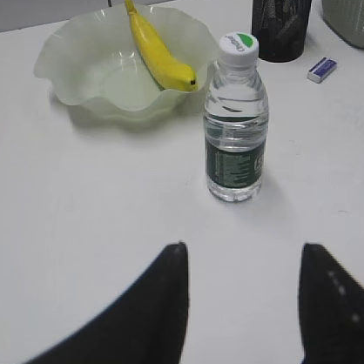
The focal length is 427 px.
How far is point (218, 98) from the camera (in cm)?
34.6
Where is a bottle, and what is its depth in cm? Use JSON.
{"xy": [236, 127], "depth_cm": 35.6}
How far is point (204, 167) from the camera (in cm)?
46.5
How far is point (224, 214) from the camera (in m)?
0.425
